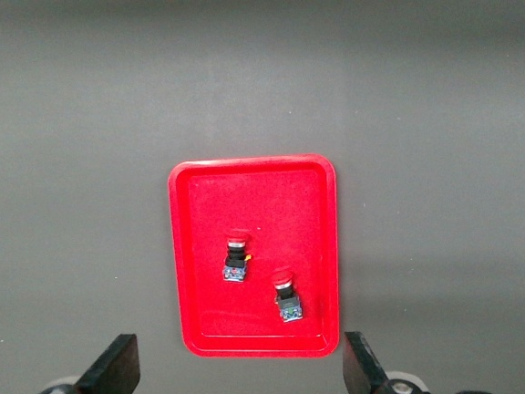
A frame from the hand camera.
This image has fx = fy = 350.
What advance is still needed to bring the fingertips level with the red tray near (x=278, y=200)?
16.6 in.

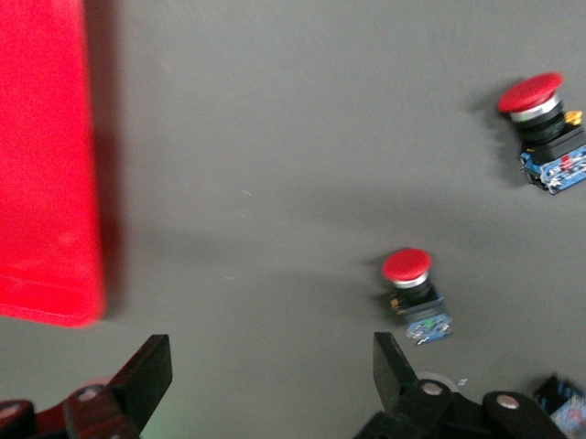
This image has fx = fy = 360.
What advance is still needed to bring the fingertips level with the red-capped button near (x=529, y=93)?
2.9 in.

